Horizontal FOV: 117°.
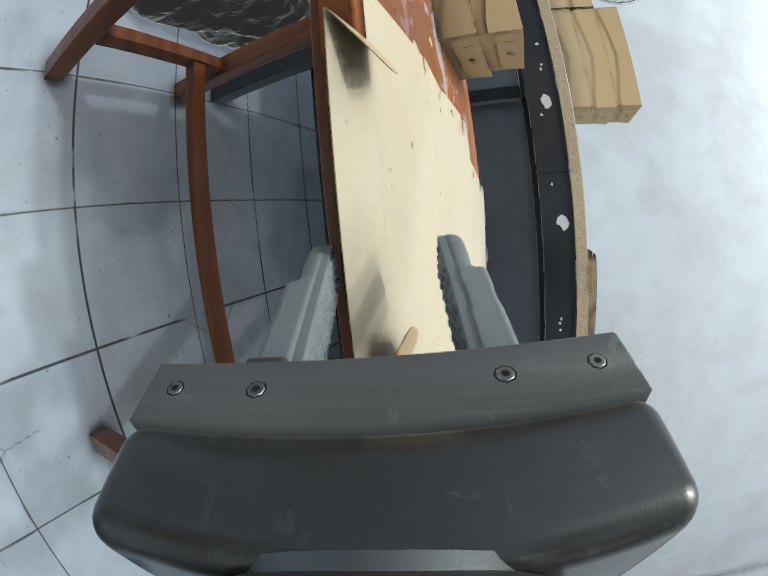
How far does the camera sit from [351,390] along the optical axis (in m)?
0.071

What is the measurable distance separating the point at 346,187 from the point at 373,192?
0.025 meters

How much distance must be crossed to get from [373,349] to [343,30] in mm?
151

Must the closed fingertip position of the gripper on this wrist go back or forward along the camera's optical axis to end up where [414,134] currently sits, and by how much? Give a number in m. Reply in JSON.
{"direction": "forward", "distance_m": 0.074}

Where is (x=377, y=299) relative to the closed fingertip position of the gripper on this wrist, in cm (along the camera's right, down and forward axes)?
(-0.4, 1.8, 1.1)

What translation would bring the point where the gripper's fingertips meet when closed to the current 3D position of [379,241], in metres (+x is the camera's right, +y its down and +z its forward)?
(-0.003, -0.010, 0.014)

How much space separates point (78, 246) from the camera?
49.3 cm

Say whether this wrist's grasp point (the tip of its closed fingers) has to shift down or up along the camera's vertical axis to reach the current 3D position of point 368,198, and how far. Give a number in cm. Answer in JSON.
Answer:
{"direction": "up", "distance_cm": 2.9}

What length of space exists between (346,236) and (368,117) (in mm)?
66

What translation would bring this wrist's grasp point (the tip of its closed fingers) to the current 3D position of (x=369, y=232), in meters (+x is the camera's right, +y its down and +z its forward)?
(-0.008, -0.013, 0.005)

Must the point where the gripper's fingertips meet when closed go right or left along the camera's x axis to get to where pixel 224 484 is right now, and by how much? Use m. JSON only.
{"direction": "left", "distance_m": 0.028}

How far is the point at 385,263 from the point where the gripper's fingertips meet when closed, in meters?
0.020

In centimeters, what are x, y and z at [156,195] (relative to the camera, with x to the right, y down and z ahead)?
(-46.1, -18.8, 65.1)

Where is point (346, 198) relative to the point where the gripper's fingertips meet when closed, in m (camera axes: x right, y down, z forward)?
(-0.017, -0.024, -0.013)

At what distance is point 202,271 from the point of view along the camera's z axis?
0.602m

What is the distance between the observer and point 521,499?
47 millimetres

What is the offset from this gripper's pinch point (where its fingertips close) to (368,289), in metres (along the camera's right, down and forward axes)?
(-0.008, 0.013, 0.003)

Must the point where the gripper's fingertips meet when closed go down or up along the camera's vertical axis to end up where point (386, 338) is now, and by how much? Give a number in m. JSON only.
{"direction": "down", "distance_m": 0.037}

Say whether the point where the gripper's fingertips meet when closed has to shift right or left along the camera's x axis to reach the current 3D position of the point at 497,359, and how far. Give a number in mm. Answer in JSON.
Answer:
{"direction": "right", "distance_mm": 22}

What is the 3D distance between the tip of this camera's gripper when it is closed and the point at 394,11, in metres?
0.193
